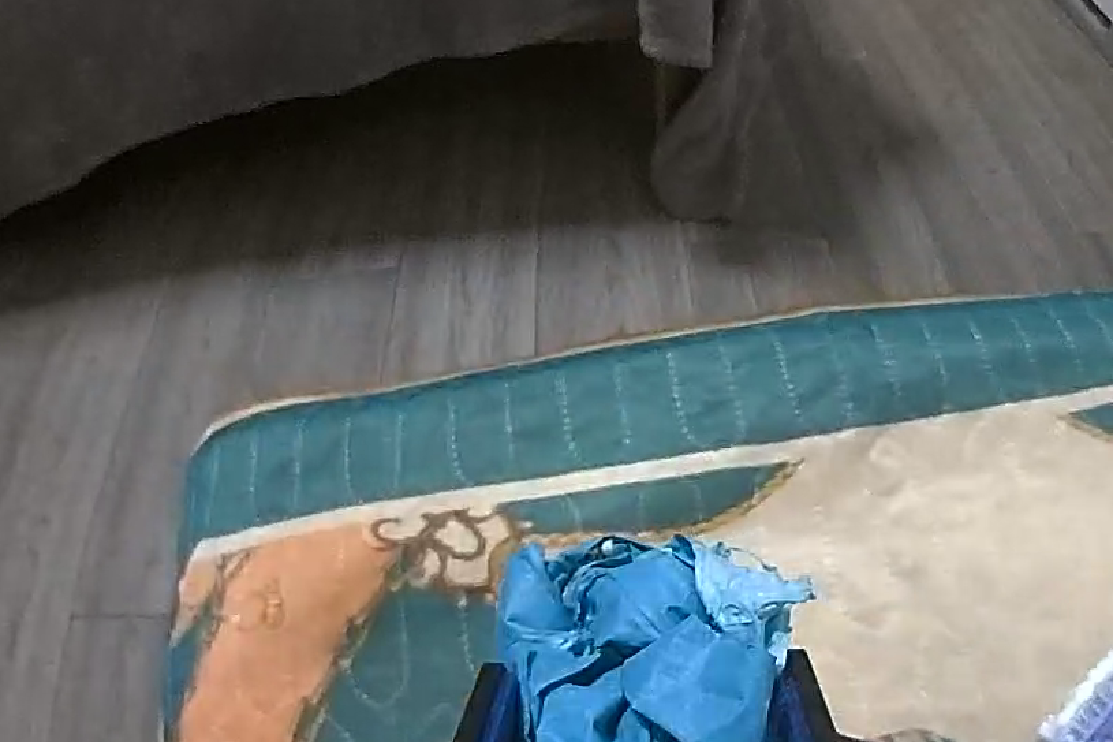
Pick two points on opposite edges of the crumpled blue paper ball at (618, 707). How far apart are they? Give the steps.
Real span ≈ 3.5 cm
Edges: (518, 700), (771, 719)
Span in the image = √((771 - 518)² + (719 - 700)²) = 254 px
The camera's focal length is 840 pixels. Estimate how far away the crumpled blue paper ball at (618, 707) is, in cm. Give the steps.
Distance = focal length · real span / span in the image = 840 · 3.5 / 254 = 11.6 cm
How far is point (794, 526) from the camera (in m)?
0.269
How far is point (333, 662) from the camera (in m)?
0.246
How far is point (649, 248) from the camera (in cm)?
67.4
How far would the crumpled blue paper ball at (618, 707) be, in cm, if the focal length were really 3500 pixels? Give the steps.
Distance = focal length · real span / span in the image = 3500 · 3.5 / 254 = 48.2 cm
